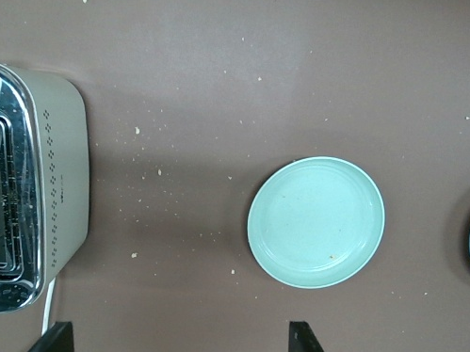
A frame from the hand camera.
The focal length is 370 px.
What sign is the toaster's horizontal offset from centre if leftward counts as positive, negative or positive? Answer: Positive.
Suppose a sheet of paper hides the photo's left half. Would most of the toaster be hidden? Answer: Yes.
